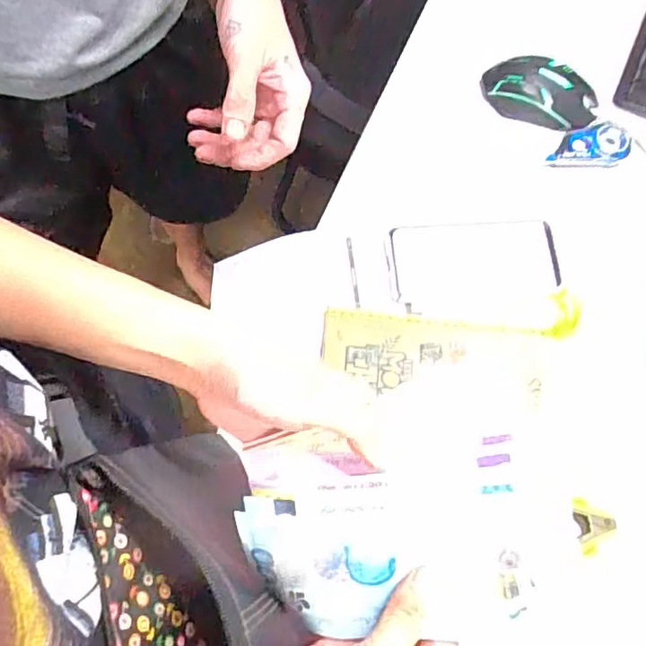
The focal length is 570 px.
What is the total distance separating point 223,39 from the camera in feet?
1.288

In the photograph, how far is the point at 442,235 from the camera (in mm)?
543

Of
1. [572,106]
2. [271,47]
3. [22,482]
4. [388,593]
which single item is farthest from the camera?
[572,106]

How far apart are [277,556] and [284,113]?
0.295m

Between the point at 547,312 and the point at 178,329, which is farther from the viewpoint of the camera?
the point at 547,312

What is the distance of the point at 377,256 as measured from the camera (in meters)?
0.539

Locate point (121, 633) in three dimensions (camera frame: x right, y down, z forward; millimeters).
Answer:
(-105, 163, 301)

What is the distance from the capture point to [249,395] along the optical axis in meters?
0.271

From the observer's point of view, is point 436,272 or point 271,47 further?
point 436,272

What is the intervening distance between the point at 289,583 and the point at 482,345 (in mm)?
286

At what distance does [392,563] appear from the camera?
0.288 meters

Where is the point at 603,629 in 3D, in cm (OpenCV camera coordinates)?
(20.8, 22.7, 42.6)

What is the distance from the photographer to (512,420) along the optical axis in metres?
0.471

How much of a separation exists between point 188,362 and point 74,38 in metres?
0.368

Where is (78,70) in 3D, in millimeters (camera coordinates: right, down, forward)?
(-225, -232, 528)

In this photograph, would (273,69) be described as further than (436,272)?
No

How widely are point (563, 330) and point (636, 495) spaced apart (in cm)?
15.2

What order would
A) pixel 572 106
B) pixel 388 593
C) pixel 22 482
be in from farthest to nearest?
pixel 572 106 → pixel 388 593 → pixel 22 482

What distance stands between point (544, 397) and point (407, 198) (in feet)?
0.722

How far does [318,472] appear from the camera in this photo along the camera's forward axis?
0.957 ft

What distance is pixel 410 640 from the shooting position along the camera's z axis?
0.265m

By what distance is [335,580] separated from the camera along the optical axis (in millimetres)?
286

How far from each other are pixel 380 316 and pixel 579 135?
279 millimetres
